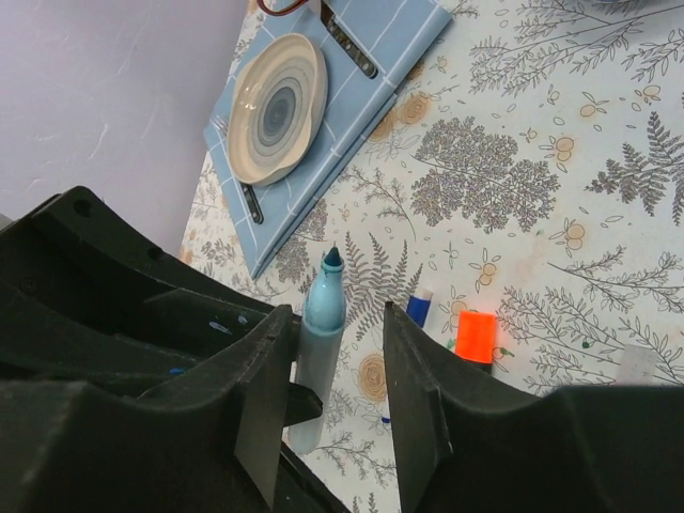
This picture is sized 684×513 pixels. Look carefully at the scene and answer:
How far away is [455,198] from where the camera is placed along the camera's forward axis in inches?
12.93

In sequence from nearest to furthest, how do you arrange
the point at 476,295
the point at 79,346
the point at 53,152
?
the point at 79,346 → the point at 476,295 → the point at 53,152

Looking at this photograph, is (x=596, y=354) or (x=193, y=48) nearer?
(x=596, y=354)

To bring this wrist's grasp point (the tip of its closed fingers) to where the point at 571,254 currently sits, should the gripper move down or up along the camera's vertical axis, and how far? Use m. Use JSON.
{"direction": "up", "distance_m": 0.023}

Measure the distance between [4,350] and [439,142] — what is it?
314 millimetres

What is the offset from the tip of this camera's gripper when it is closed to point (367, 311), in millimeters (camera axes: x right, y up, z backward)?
(24, -26, -227)

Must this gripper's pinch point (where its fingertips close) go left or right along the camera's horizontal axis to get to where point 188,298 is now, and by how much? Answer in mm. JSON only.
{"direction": "left", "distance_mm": 58}

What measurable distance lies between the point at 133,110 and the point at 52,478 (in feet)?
2.33

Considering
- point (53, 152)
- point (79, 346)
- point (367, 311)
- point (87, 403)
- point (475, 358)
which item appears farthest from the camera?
point (53, 152)

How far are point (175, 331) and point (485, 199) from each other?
234 mm

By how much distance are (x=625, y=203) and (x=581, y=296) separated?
0.196ft

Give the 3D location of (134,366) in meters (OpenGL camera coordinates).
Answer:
(-0.067, -0.034, -0.135)

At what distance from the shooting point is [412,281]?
34.6 centimetres

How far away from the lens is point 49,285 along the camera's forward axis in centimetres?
15.3

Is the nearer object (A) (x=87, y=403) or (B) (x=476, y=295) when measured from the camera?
(A) (x=87, y=403)

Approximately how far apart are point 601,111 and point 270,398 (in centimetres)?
27.2

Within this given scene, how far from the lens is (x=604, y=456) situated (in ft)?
0.10

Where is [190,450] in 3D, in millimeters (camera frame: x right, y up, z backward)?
(-19, -24, -53)

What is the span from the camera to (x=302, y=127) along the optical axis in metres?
0.44

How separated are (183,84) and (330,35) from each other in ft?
1.01

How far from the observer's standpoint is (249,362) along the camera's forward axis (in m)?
0.09

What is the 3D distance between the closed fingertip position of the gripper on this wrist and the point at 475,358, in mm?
164

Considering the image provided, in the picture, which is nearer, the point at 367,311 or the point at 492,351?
the point at 492,351

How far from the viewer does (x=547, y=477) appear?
1.47 inches

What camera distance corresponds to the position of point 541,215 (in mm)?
279

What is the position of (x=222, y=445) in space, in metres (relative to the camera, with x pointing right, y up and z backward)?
(-0.018, -0.028, -0.064)

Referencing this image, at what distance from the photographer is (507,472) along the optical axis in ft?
0.15
